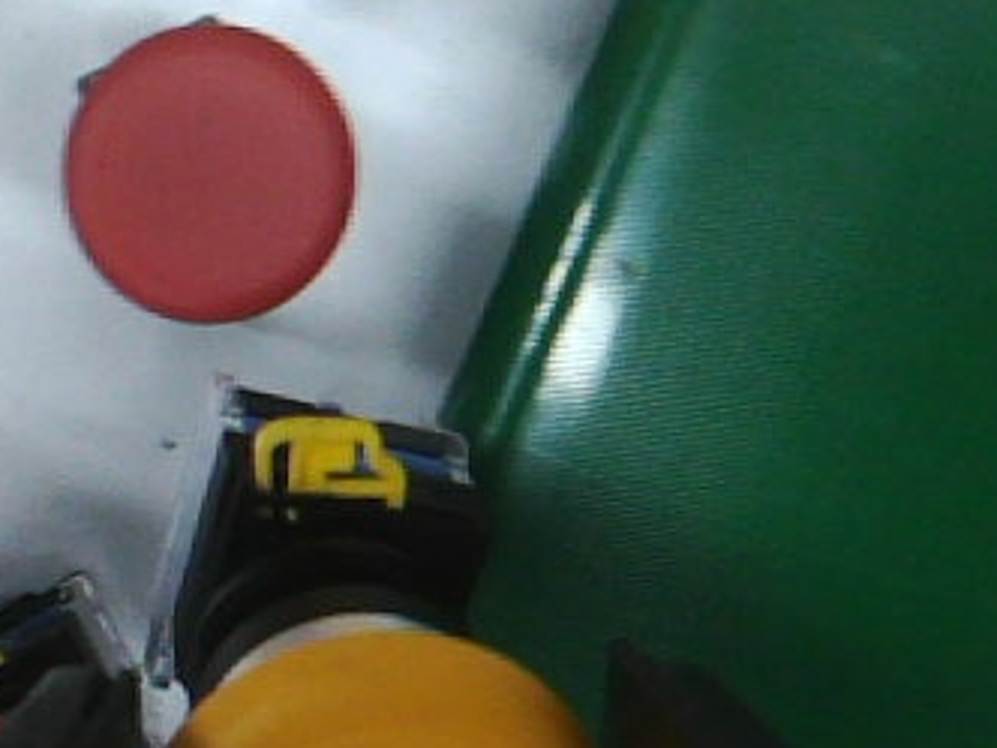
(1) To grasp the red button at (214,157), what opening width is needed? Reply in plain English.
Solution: My estimate is 37 mm.
